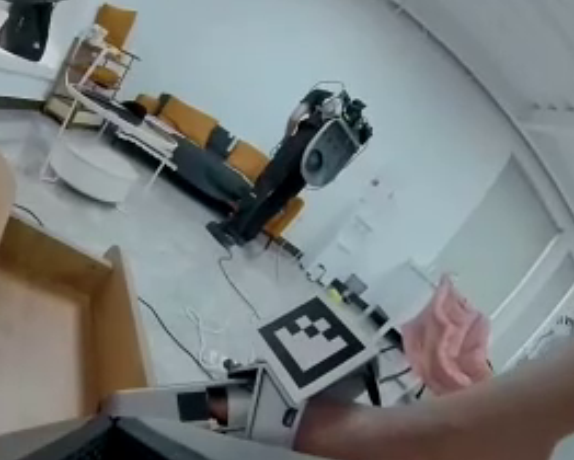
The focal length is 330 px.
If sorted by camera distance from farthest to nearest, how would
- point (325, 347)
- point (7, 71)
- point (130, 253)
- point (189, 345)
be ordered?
point (7, 71), point (130, 253), point (189, 345), point (325, 347)

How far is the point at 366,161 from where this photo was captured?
3.509 meters

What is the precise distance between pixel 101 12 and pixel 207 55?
3.503 ft

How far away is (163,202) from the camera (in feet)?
7.009

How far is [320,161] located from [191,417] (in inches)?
65.88

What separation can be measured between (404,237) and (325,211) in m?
0.918

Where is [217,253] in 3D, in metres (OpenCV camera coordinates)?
(-0.408, 0.140, 2.030)

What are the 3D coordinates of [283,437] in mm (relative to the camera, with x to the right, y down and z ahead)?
(7, 121, 187)

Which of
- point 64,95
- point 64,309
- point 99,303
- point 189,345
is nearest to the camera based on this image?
point 64,309

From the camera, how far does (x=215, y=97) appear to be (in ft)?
9.993

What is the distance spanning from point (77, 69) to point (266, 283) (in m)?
2.116

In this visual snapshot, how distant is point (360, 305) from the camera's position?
390.2 cm

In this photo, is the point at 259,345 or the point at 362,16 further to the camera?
the point at 362,16

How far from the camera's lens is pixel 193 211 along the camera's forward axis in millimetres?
2427

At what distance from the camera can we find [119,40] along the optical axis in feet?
7.890

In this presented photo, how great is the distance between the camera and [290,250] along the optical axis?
3.601 m

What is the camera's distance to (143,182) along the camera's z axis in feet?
7.179

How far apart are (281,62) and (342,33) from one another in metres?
0.664

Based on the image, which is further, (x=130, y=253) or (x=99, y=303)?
(x=130, y=253)

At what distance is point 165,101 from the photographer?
9.543 feet

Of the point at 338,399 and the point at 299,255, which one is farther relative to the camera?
the point at 299,255

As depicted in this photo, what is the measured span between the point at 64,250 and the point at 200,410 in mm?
294

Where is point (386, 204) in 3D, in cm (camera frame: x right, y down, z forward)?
(94.2, -23.4, 341.1)
